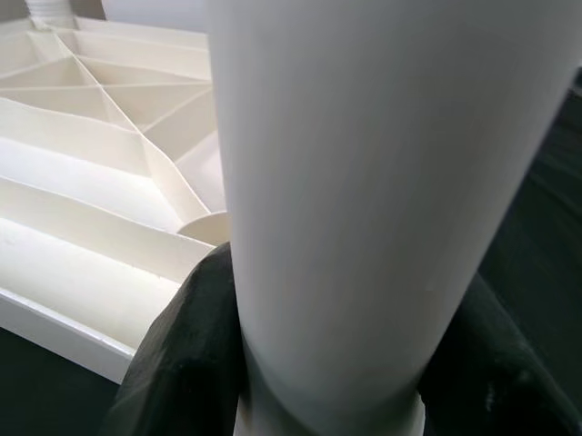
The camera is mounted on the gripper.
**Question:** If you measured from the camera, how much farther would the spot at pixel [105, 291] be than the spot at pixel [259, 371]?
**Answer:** 0.115m

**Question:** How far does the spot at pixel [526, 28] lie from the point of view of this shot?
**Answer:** 0.039m

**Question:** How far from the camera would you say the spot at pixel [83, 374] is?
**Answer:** 0.147m

